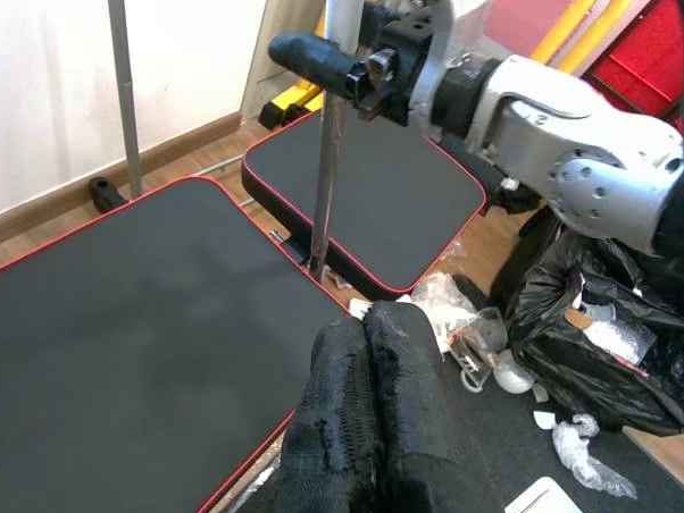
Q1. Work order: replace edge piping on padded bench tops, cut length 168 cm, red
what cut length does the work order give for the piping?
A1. The work order gives a cut length of 168 cm.

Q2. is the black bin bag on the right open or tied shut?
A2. It's open, with some of the rubbish inside showing.

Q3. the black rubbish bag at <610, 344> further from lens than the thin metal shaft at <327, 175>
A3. yep

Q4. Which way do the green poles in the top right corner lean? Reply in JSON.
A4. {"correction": "the poles in the top right corner are yellow, not green", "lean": "tops towards the right"}

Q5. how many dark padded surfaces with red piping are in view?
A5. Two.

